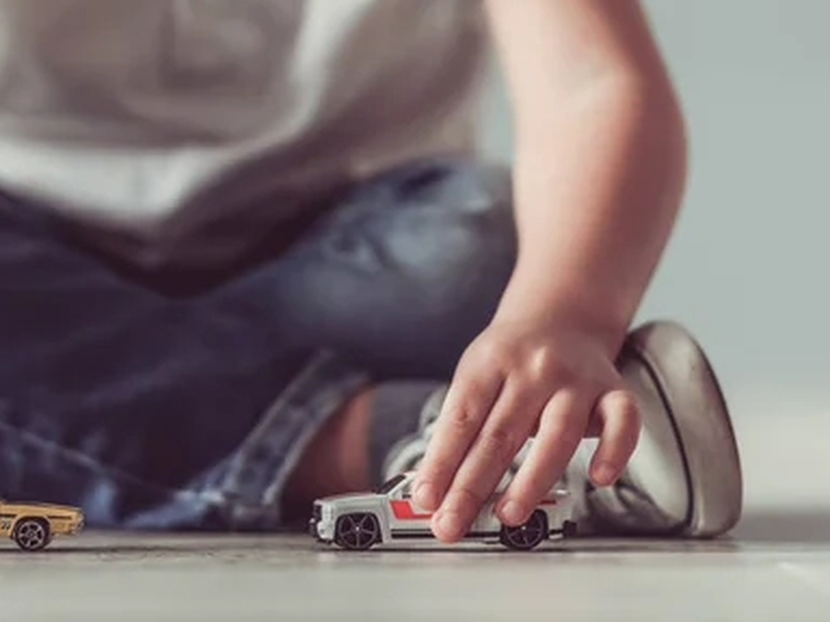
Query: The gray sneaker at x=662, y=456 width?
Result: 2.6 inches.
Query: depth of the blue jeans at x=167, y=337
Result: 36.9 inches.
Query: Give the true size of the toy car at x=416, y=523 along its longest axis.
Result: 3.2 inches.
